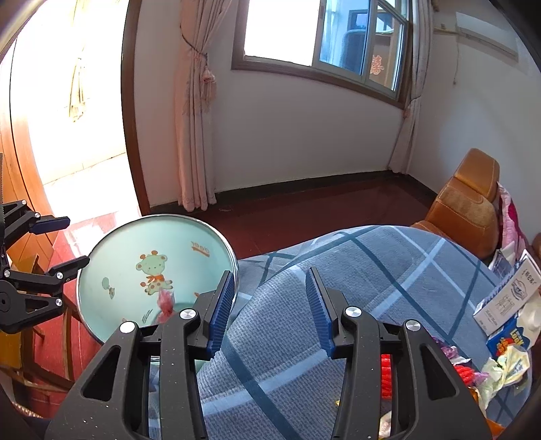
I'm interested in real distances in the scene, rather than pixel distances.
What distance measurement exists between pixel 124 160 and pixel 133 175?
1484 millimetres

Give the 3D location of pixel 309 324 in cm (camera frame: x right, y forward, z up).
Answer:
(3.9, 17.8, -9.6)

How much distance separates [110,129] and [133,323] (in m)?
2.814

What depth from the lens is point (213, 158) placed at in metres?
1.148

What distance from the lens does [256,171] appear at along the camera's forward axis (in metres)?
1.353

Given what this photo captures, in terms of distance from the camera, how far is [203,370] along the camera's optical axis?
0.138 meters

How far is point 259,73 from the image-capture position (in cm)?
94.5

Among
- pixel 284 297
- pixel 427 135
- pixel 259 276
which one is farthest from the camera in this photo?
pixel 427 135

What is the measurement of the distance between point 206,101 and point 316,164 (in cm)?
101.5

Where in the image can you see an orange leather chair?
(470, 209)

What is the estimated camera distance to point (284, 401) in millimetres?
118

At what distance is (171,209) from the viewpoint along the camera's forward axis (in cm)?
117.2

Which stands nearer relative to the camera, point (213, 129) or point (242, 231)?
point (213, 129)

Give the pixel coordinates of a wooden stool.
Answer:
[27,351]

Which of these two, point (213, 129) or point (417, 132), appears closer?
point (213, 129)

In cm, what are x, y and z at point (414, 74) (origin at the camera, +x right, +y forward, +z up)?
(151.3, 133.4, 152.7)

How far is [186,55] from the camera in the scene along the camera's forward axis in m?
0.646

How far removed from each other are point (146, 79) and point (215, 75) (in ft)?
1.161

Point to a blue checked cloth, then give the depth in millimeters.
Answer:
(355, 270), 235 millimeters

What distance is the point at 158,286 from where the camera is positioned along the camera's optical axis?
36.2 cm
